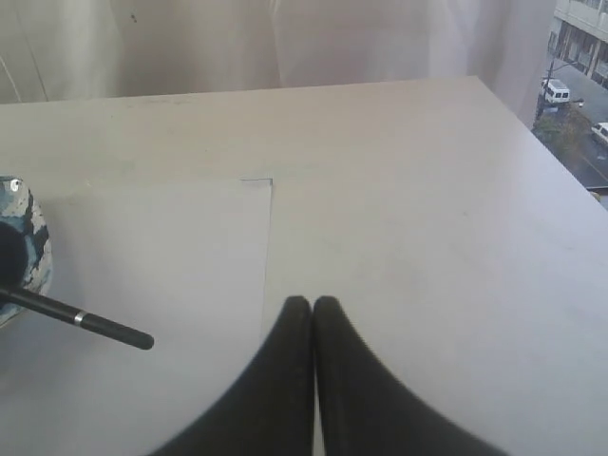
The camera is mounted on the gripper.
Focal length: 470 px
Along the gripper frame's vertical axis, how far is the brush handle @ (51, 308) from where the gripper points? 0.087 m down.
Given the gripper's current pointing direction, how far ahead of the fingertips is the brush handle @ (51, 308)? 0.154 m.
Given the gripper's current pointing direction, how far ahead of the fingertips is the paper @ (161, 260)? 0.258 m.
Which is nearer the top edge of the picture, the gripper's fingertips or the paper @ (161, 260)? The paper @ (161, 260).
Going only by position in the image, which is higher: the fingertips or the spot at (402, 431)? The fingertips.
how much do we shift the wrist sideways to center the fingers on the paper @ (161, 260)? 0.118 m to the left.
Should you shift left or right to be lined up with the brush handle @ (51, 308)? Left.
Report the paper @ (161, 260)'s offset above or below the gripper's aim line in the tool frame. 0.107 m down.
